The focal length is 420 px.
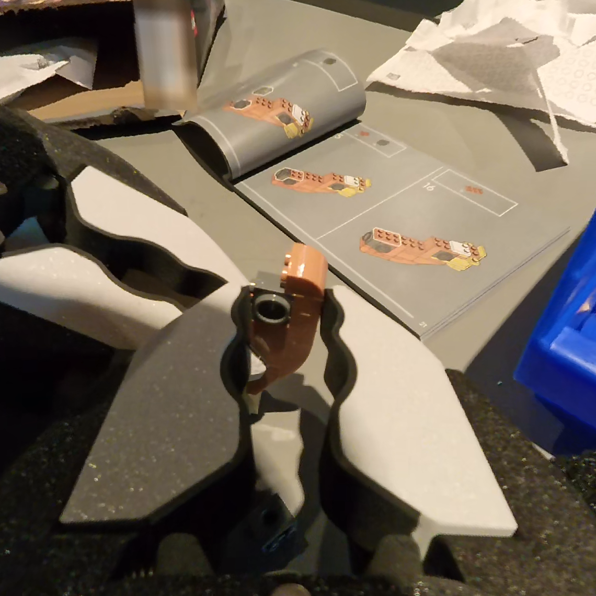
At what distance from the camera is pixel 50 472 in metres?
0.067

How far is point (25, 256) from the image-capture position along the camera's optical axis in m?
0.127

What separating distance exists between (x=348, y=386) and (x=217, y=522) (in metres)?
0.037

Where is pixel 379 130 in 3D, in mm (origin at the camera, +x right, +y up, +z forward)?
(65, 134, 352)

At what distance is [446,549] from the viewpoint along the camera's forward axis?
6.0 cm

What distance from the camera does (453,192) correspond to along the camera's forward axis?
284 millimetres

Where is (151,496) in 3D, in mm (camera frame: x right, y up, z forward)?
(-23, -31, 64)

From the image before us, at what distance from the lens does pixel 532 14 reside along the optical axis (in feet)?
1.142

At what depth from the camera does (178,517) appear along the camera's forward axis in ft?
0.204

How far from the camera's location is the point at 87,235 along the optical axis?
14.7cm

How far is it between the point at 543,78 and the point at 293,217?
229 mm

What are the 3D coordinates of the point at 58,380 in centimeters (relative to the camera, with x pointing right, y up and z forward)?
(-7.6, -2.6, 12.9)

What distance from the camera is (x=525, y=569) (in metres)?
0.057

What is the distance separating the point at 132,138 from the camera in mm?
382
